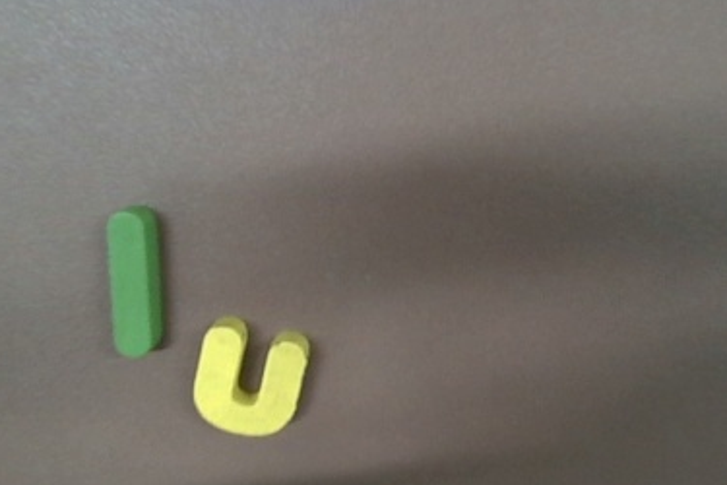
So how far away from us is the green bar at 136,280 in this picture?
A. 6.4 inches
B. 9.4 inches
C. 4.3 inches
A

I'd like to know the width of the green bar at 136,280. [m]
0.011 metres

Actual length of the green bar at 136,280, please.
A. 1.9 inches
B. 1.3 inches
B

